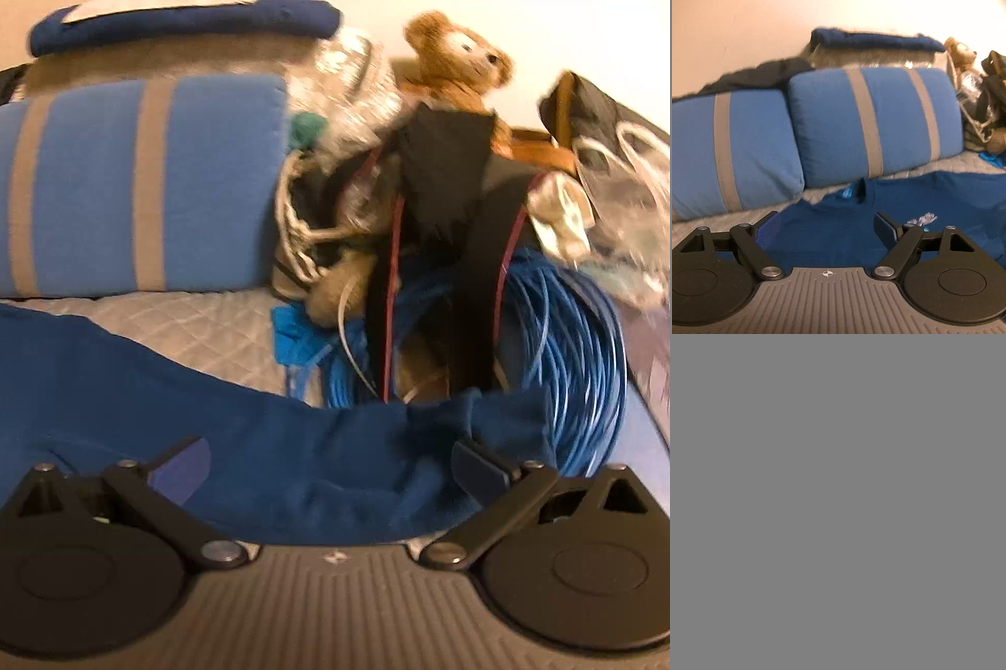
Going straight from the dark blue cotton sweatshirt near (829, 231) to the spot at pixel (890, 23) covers 971 millimeters.
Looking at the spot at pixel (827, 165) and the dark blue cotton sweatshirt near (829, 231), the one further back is the spot at pixel (827, 165).
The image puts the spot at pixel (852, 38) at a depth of 492 millimeters.
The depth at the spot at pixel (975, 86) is 560 millimeters.
